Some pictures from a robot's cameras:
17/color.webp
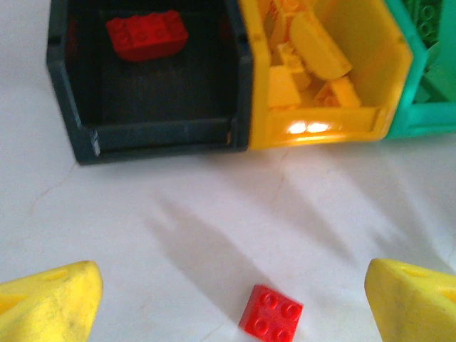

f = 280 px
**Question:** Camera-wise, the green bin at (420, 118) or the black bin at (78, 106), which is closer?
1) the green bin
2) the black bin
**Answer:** 2)

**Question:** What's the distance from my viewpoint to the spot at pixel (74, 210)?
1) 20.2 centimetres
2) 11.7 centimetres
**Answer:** 1)

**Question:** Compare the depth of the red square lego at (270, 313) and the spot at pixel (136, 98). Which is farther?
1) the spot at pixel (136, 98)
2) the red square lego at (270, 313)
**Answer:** 1)

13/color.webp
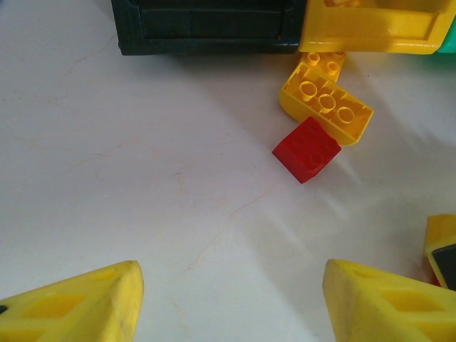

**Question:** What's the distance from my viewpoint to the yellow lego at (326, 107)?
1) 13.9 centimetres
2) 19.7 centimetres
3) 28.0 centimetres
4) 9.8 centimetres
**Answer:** 2)

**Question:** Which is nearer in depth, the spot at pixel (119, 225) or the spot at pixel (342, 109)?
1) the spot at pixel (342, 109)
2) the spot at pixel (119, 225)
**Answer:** 2)

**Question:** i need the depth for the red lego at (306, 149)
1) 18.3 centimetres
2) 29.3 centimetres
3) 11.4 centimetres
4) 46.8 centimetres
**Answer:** 1)

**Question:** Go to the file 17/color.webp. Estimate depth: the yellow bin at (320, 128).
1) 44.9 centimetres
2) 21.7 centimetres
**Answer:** 2)

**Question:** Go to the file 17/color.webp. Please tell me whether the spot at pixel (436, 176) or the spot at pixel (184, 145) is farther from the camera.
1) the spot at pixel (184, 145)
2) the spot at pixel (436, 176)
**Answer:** 2)

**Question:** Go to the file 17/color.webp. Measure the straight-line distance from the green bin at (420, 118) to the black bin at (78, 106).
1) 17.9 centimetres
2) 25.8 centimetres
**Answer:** 2)

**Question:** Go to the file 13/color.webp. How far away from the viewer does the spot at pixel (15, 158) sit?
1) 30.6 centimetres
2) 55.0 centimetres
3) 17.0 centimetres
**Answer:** 3)

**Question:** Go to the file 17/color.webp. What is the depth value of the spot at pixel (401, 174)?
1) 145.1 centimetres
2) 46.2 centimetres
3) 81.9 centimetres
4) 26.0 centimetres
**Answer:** 4)

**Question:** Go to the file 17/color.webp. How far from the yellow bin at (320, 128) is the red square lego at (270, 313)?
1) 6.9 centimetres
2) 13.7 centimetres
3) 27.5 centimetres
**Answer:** 2)

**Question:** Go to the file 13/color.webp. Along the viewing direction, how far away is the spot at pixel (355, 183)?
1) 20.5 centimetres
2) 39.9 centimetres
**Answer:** 1)

